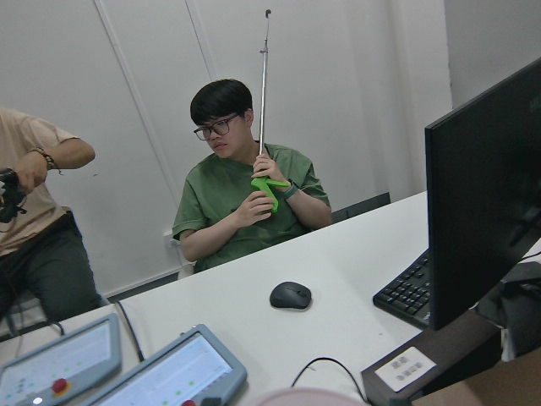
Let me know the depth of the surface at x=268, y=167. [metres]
1.22
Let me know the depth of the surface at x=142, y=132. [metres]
2.15
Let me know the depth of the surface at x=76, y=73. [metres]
1.98
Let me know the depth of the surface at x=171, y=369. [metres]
0.80
